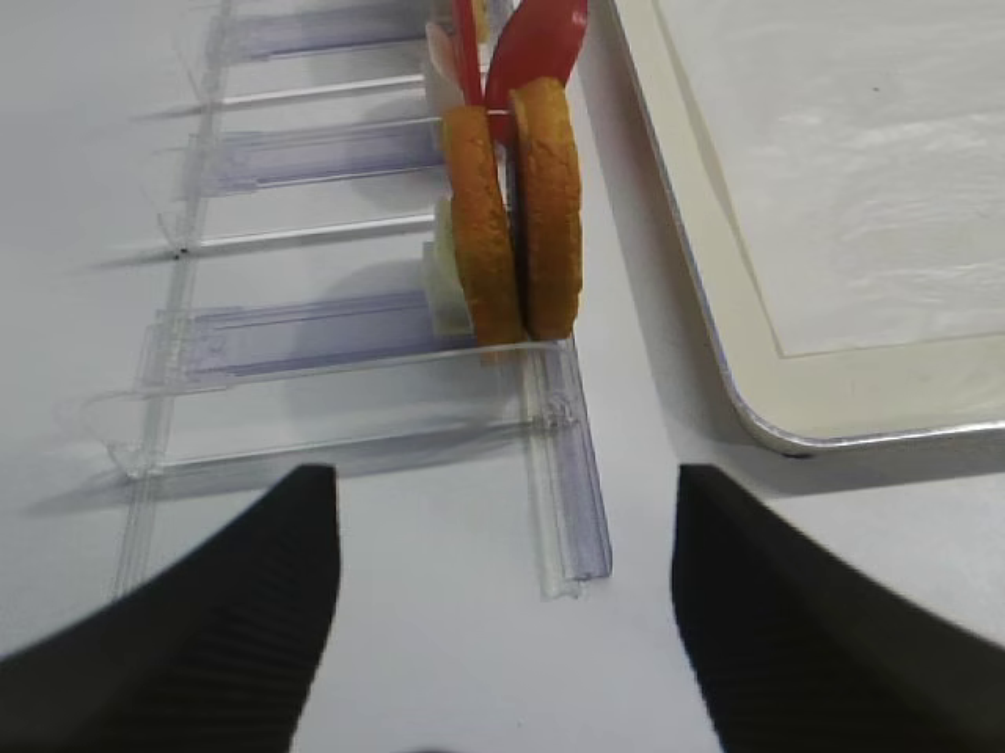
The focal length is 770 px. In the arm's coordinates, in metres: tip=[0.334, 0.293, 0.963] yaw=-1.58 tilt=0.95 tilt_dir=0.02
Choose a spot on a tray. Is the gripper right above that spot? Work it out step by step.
Tray: pixel (930, 391)
Spot straight below the gripper: (528, 690)
Gap right in the image ≈ 0.163 m
Gap up in the image ≈ 0.107 m
Image right, in the arm's axes = (cos(yaw), sin(yaw)) = (cos(-1.58), sin(-1.58)) = (-0.009, -1.000)
Image up, in the arm's axes = (-sin(yaw), cos(yaw)) = (1.000, -0.009)
Move = gap right · image right + gap up · image up = 0.163 · (-0.009, -1.000) + 0.107 · (1.000, -0.009) = (0.106, -0.164) m
Target = tip + move = (0.334, 0.293) + (0.106, -0.164) = (0.440, 0.129) m
Length of the move = √(0.106² + (-0.164)²) = 0.195 m
Lined up (within 0.02 m)? 0.195 ≥ 0.02, so no
